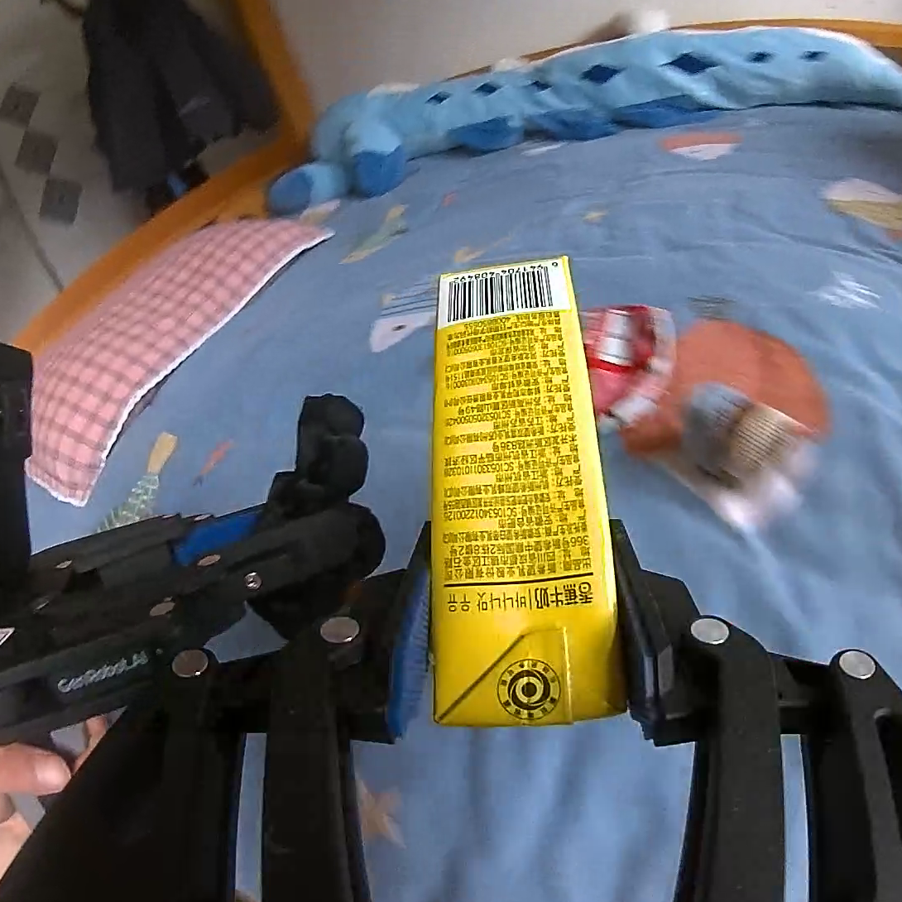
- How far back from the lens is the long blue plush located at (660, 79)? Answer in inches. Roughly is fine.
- Roughly 31 in.
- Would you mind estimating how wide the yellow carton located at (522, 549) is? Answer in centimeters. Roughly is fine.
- About 4 cm.
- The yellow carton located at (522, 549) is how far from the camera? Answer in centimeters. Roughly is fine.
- Maybe 10 cm.
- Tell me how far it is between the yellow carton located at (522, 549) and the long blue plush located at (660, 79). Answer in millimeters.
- Just about 968 mm.
